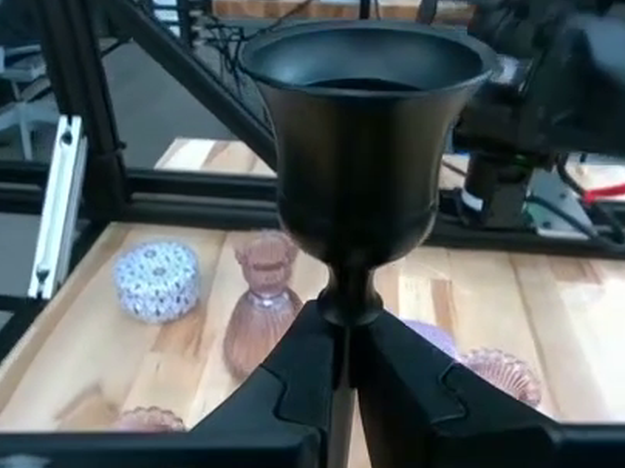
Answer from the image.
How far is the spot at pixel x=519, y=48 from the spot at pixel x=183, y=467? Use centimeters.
29.5 centimeters
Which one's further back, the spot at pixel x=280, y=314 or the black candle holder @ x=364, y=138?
the spot at pixel x=280, y=314
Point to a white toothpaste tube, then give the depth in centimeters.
not in this picture
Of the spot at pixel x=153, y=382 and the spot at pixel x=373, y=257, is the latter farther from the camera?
no
